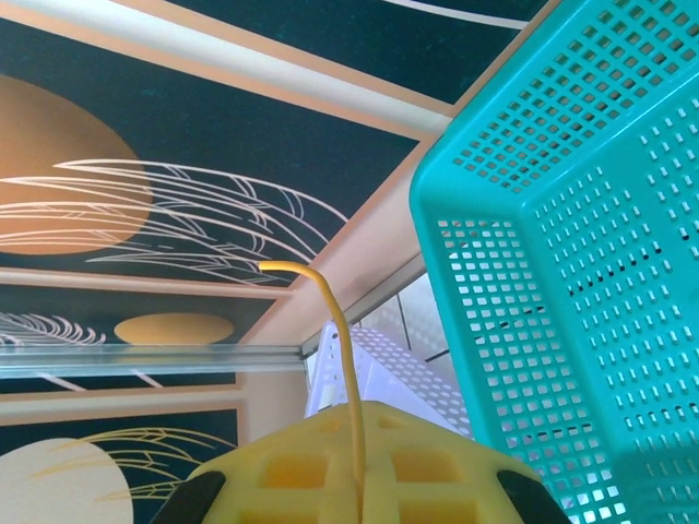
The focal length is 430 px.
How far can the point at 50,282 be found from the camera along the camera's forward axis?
0.486 meters

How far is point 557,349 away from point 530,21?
24.0 cm

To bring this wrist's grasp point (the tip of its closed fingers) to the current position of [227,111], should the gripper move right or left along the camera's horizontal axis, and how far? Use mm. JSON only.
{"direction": "left", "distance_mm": 89}

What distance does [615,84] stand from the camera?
298 mm

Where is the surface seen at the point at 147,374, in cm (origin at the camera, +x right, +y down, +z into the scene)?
(-34.5, 18.6, 73.4)

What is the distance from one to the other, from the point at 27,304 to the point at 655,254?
2.148ft

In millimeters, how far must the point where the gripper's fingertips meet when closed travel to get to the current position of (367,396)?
526

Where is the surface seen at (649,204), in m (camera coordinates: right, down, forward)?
(0.216, -0.045, 0.308)

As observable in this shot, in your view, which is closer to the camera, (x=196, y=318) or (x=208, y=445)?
(x=196, y=318)

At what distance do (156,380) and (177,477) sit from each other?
0.530 feet

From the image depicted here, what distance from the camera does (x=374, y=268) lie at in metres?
0.586

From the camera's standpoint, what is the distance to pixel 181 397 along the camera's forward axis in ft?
2.444

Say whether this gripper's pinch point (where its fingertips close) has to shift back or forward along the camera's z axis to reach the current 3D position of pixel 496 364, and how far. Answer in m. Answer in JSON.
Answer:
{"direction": "forward", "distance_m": 0.227}

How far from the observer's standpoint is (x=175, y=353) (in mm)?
748

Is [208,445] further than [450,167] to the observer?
Yes

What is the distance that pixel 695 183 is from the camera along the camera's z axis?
0.285 m

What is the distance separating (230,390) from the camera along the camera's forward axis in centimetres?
79.0

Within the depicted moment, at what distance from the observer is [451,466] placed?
0.222 feet

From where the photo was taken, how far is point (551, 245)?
1.232ft

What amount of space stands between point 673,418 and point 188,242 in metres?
0.444

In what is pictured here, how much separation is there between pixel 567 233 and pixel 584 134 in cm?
8.0

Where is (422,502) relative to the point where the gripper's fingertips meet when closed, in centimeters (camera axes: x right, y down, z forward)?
(0.8, -0.3, -3.5)

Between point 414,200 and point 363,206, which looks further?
point 363,206

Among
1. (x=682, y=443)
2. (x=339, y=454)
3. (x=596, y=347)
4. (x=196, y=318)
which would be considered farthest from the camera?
(x=196, y=318)

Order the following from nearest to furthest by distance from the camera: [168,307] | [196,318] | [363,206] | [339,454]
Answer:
[339,454], [363,206], [168,307], [196,318]

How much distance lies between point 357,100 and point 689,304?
267 mm

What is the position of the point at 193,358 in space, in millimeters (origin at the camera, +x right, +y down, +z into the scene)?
(-277, 164, 766)
